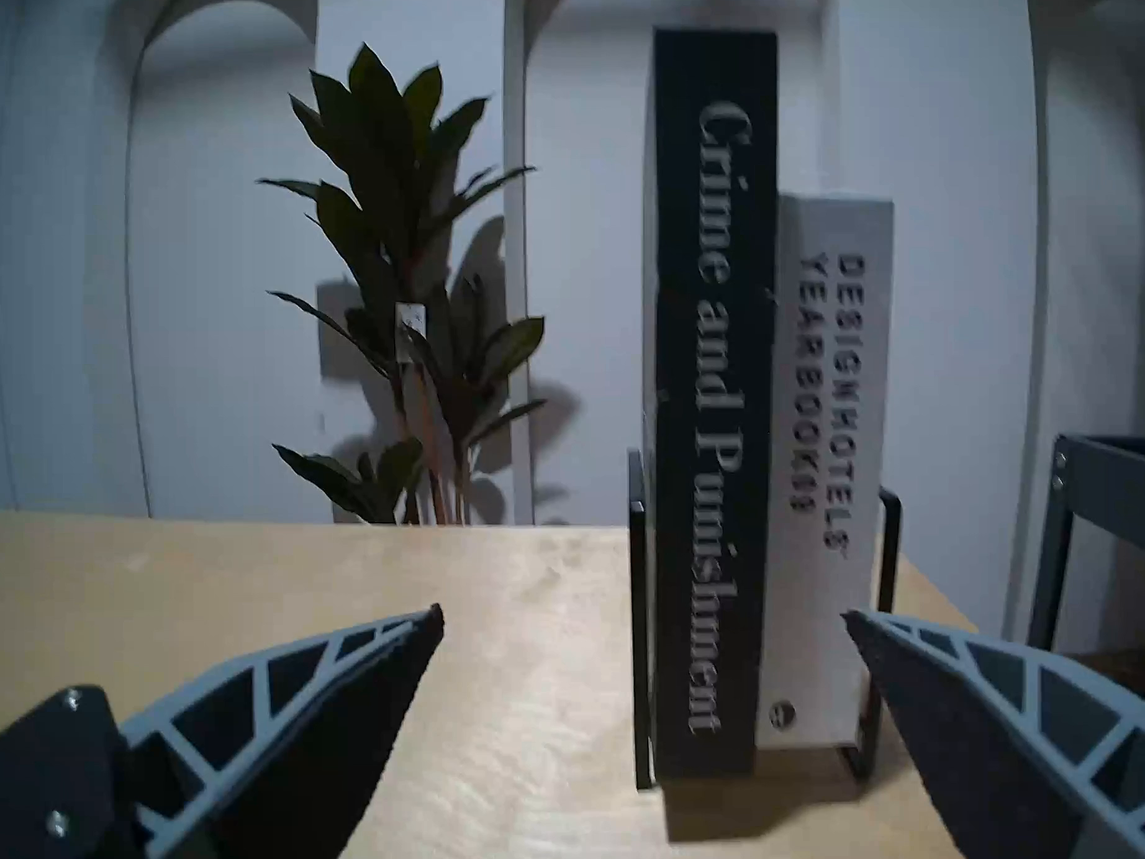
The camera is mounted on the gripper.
[INFO] breadth of the taller dark book near (711, 100): 4.2 cm
[INFO] the taller dark book near (711, 100) long side: 26.5 cm
[INFO] straight-line distance the taller dark book near (711, 100) to the white book near (833, 241): 6.4 cm
[INFO] the taller dark book near (711, 100) depth: 18.5 cm
